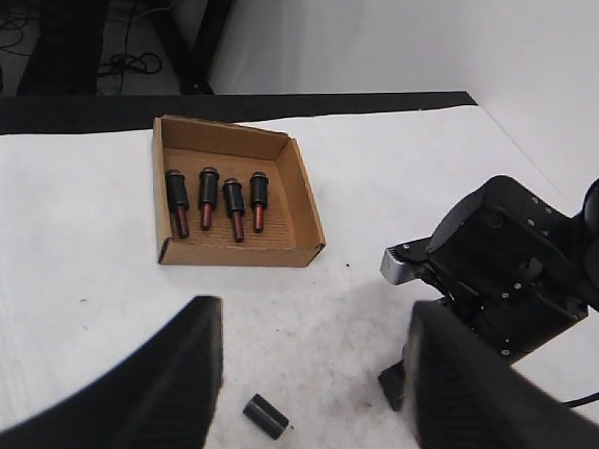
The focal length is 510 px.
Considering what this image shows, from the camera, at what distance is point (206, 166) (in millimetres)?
556

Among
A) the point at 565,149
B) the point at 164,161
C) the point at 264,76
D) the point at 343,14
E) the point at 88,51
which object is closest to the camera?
the point at 164,161

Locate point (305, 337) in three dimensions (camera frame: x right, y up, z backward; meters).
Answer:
(0.006, -0.103, -0.477)

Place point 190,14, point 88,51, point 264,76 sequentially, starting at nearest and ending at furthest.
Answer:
point 88,51 < point 264,76 < point 190,14

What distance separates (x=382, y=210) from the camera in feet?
2.054

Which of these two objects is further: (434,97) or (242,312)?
(434,97)

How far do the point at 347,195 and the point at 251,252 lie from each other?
18.6 cm

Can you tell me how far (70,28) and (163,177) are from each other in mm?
934

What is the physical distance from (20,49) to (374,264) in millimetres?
1459

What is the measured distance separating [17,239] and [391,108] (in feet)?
1.788

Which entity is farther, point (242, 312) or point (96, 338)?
point (242, 312)

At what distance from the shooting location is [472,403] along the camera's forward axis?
0.081 meters

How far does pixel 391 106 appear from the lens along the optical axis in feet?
2.570

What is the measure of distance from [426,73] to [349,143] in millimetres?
394

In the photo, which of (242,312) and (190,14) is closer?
(242,312)

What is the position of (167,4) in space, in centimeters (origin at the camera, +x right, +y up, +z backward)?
(-48.3, 80.5, -186.5)

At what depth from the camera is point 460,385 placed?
0.284 feet

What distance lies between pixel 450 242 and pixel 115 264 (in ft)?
0.919

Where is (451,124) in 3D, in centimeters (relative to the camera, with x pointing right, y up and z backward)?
(24.6, 16.2, -82.1)

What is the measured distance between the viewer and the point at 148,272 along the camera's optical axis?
45.7 cm

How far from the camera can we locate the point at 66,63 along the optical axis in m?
1.271

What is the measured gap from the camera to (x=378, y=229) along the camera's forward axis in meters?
0.603

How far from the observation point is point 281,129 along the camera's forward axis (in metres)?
0.646
